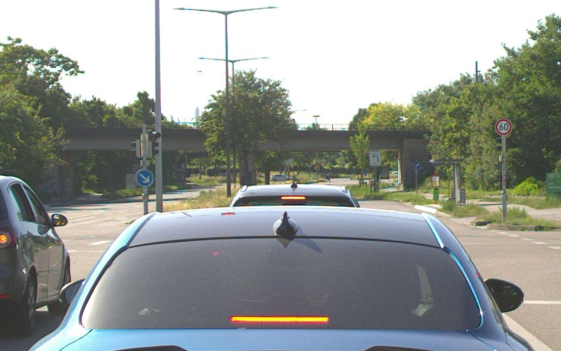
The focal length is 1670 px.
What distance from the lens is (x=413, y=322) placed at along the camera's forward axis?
4.95 m

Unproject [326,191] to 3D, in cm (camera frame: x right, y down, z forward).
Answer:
(43, 15, 1559)

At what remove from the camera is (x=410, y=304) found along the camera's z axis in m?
5.00

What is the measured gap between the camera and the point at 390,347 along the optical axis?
483 cm

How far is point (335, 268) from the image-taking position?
5.16m

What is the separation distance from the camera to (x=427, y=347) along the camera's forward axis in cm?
486

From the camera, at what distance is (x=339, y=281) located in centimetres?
472

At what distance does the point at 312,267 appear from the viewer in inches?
196

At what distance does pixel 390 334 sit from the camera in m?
4.82

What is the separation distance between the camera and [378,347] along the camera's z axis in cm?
480
